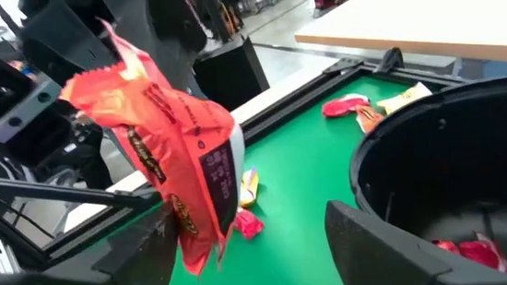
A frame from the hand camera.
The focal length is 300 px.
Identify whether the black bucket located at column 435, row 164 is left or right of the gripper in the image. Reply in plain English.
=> Going by the photo, right.
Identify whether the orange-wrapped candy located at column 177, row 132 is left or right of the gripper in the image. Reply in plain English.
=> Going by the photo, left.
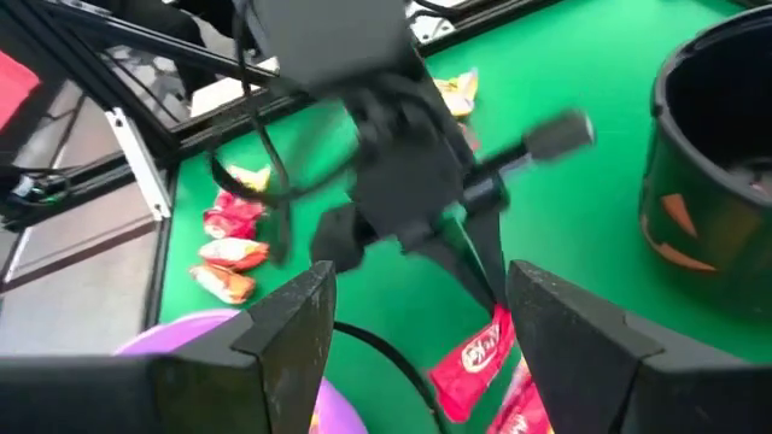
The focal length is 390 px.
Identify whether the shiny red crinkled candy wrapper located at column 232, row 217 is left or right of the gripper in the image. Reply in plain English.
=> Going by the photo, left.
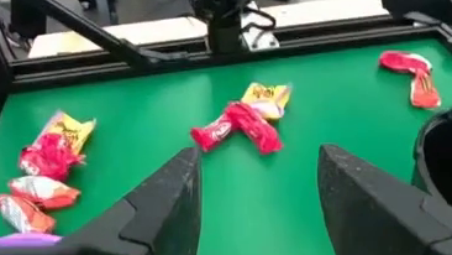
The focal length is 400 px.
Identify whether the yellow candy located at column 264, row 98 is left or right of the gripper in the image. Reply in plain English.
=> Going by the photo, right.
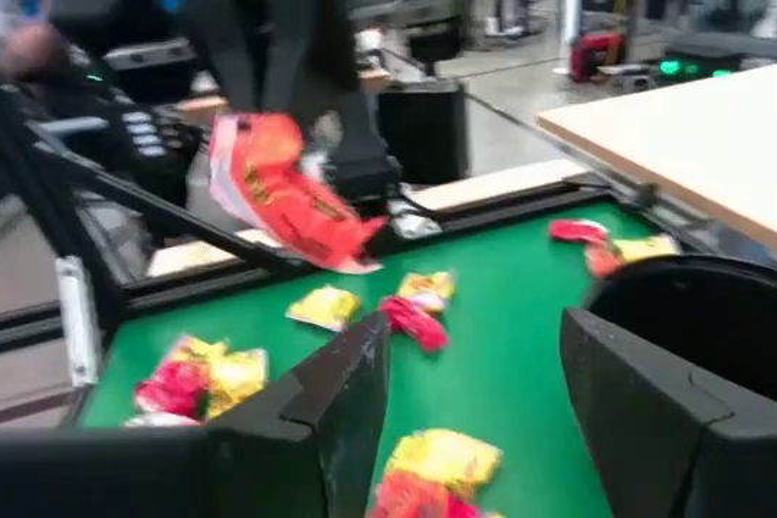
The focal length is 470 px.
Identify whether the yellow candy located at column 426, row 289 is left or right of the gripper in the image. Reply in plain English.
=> Going by the photo, left.
